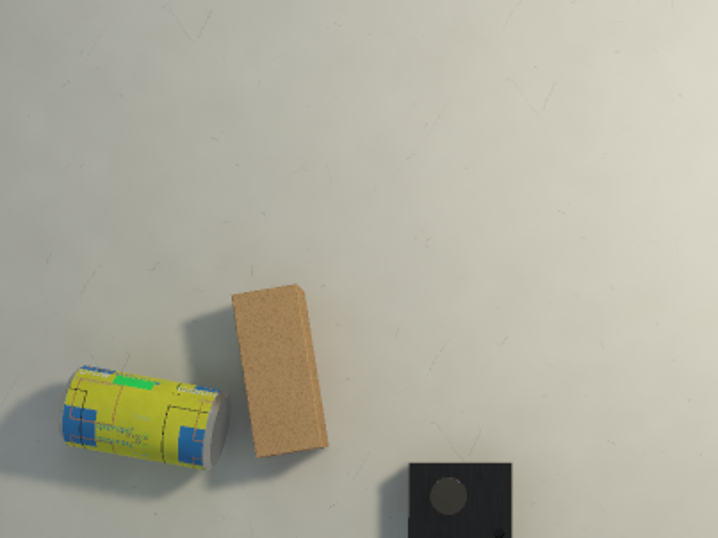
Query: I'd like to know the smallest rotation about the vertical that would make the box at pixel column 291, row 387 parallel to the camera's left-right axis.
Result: roughly 81°
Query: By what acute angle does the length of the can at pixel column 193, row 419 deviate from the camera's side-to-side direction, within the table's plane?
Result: roughly 11°
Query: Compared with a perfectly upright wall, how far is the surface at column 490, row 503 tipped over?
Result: roughly 90°
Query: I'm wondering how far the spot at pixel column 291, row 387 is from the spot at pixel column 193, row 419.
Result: roughly 8.0 centimetres
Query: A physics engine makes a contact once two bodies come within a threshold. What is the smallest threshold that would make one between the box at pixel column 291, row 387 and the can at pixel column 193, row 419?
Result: roughly 1.8 centimetres
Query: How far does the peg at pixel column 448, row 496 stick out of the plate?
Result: roughly 1.5 centimetres
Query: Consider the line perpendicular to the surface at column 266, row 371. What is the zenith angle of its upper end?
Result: roughly 0°
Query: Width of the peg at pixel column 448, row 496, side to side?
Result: roughly 2.9 centimetres
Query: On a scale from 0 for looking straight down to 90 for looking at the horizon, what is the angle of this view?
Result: roughly 10°
